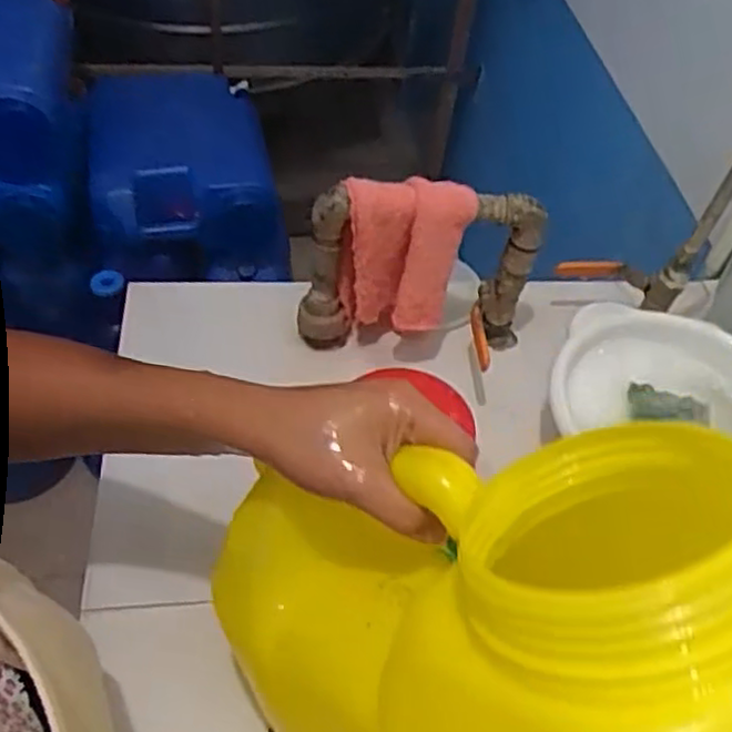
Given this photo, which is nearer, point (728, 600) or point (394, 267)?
point (728, 600)

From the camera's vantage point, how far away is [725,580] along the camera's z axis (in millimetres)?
236

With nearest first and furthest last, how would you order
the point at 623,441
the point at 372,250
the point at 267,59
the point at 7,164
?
1. the point at 623,441
2. the point at 372,250
3. the point at 7,164
4. the point at 267,59

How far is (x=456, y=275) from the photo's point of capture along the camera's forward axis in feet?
2.575

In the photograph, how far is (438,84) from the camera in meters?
1.675

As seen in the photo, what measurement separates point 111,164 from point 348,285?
723 mm

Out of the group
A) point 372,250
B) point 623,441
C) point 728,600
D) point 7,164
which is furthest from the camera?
point 7,164

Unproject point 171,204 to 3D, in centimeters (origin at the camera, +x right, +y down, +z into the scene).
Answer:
(-32.2, -26.7, 129.0)

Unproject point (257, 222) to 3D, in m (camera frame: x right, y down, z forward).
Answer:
(-0.182, -0.242, 1.315)

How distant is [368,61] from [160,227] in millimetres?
645

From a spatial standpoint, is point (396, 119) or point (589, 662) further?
point (396, 119)

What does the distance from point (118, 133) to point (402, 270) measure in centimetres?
82.8

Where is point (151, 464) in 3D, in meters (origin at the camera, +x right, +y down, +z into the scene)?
(-0.169, 0.077, 0.615)

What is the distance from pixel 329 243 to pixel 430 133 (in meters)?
1.256

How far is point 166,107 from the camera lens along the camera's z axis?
136.9 cm

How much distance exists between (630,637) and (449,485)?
4.94 inches

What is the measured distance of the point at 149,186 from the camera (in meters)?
1.263

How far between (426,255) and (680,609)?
1.427 feet

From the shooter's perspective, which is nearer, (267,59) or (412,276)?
(412,276)

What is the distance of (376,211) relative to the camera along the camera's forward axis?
0.618 metres

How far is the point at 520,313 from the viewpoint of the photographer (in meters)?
0.769

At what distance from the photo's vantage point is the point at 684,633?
235 mm

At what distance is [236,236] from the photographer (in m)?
1.321
